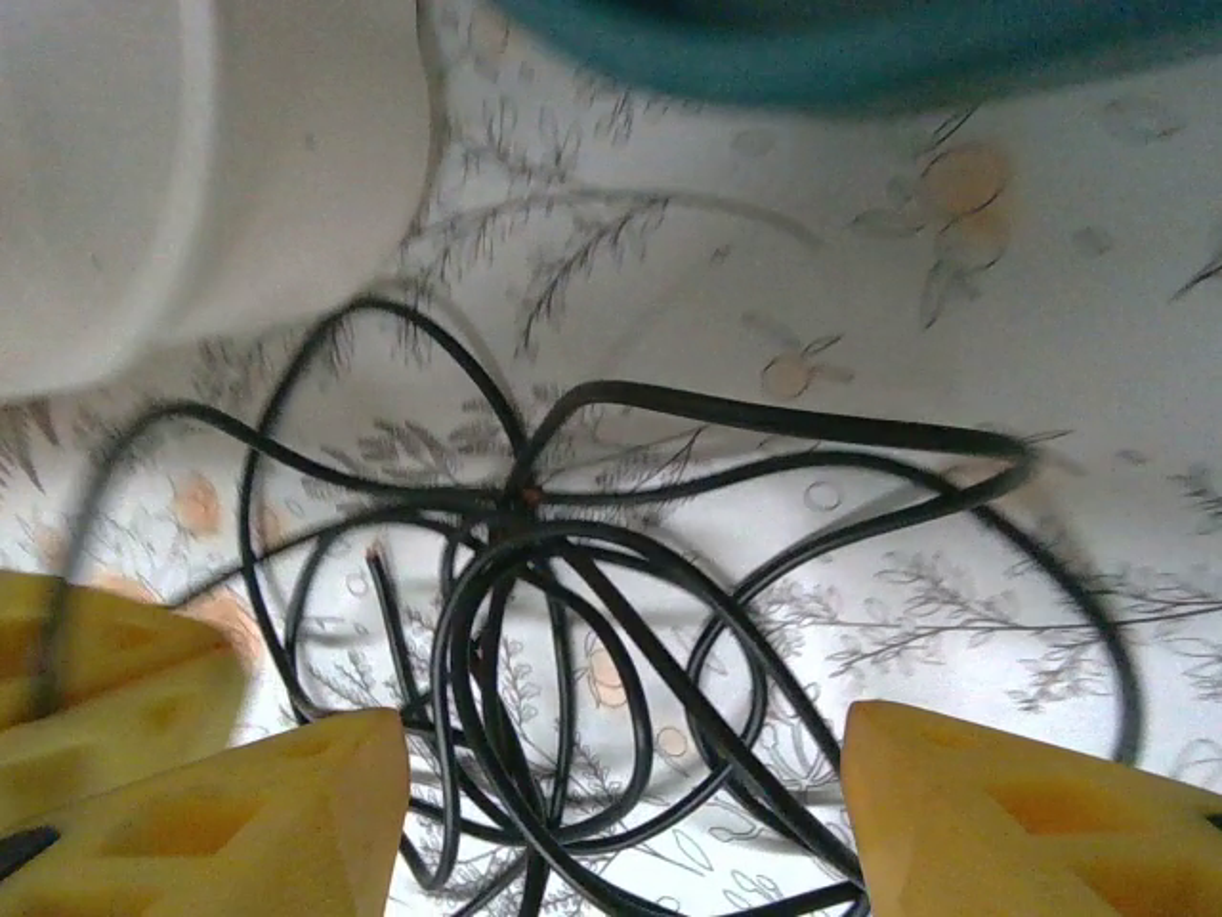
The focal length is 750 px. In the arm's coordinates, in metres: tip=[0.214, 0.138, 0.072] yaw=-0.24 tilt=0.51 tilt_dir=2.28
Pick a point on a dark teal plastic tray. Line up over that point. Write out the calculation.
Dark teal plastic tray: pixel (867, 56)
Spot straight below the gripper: (746, 596)
Gap right in the image: about 0.027 m
Gap up in the image: about 0.074 m
Image right, in the arm's axes = (cos(yaw), sin(yaw)) = (cos(-0.24), sin(-0.24)) = (0.971, -0.238)
Image up, in the arm's axes = (-sin(yaw), cos(yaw)) = (0.238, 0.971)
Move = gap right * image right + gap up * image up = 0.027 * (0.971, -0.238) + 0.074 * (0.238, 0.971) = (0.044, 0.065) m
New position = tip + move = (0.214, 0.138) + (0.044, 0.065) = (0.258, 0.203) m
Length of the move = sqrt(0.044^2 + 0.065^2) = 0.078 m
Already lined up (within 0.02 m)? 0.078 >= 0.02, so no
